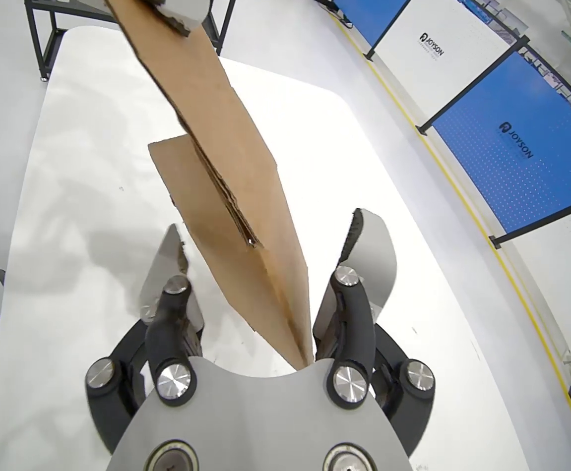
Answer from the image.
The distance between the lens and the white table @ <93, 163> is 24.1 centimeters.
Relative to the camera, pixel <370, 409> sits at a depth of 6.0 centimeters.
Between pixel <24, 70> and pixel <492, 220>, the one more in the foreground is pixel <24, 70>.
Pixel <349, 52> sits 288.9 centimeters from the camera.
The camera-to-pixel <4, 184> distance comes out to 69.2 centimeters.
